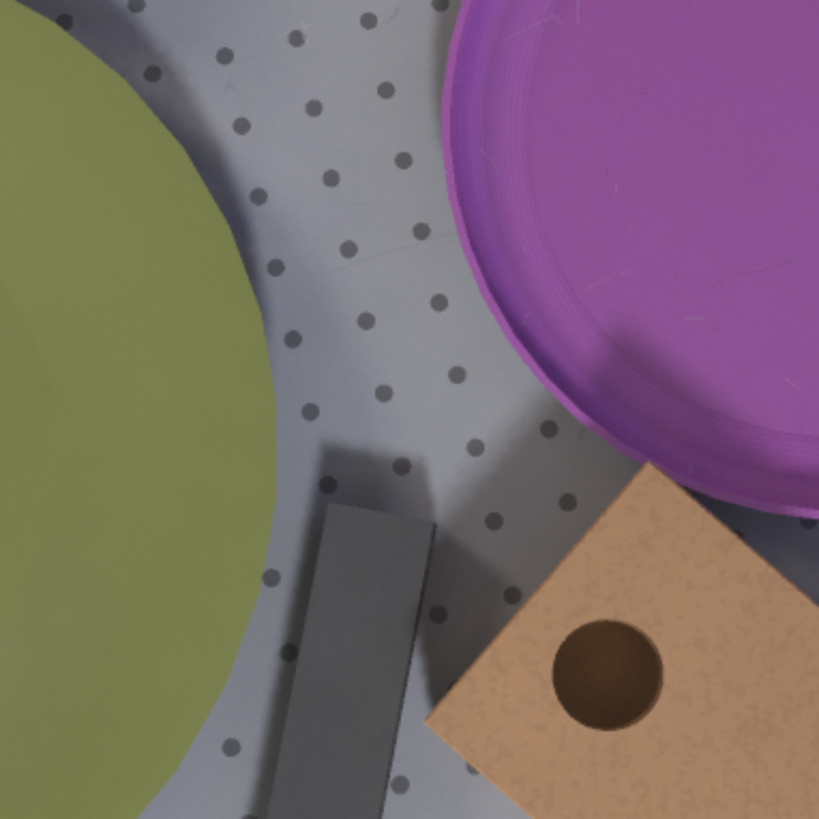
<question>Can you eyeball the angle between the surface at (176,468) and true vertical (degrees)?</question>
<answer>79</answer>
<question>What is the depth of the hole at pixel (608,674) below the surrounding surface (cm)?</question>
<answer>1.7</answer>
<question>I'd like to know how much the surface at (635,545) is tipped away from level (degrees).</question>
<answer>0</answer>
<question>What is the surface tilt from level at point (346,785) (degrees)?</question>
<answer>0</answer>
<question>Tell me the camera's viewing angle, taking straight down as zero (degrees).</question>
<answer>8</answer>
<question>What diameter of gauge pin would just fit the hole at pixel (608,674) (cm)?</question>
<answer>2.0</answer>
